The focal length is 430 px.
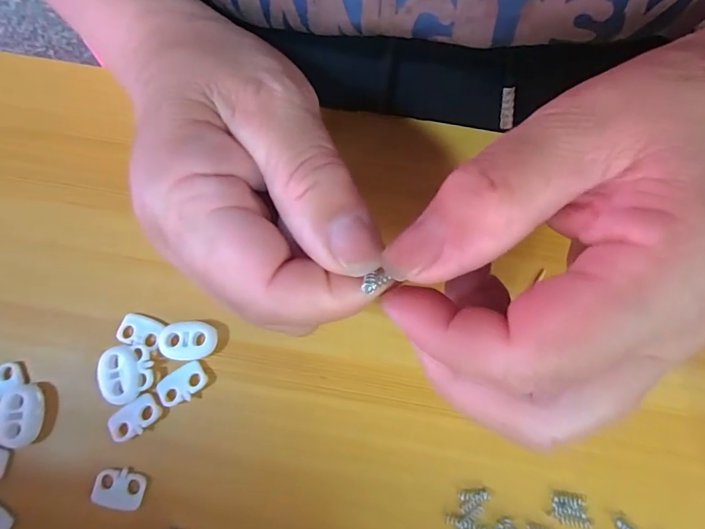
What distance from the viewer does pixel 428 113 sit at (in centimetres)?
19.4

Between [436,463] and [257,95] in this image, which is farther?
[436,463]

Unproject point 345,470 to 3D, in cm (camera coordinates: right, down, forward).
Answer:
(-0.3, 8.0, 16.8)

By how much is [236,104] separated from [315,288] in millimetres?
55

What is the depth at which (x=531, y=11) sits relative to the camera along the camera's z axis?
139 mm

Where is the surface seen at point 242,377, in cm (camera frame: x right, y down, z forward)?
(-4.4, 4.6, 17.6)

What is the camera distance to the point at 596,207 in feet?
0.318

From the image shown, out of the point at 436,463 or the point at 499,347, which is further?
the point at 436,463

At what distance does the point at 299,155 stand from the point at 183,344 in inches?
3.95

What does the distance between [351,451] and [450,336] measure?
0.092 meters

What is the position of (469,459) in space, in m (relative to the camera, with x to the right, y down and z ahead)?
(0.045, 0.075, 0.165)

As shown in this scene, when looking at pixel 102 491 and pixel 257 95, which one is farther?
pixel 102 491

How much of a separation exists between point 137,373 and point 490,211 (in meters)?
0.147

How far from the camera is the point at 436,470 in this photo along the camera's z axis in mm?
165

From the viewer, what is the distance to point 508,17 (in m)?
0.141

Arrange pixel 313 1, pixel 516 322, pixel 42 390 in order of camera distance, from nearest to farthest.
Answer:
pixel 516 322 → pixel 313 1 → pixel 42 390

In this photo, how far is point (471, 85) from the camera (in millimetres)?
185

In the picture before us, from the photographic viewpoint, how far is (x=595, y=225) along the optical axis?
96 mm

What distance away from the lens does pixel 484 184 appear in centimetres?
9.7

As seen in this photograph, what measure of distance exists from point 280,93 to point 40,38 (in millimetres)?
1063

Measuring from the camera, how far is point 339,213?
112 mm

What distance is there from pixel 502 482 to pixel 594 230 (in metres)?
0.113

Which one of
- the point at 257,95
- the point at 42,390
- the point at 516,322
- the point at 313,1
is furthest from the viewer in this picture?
the point at 42,390
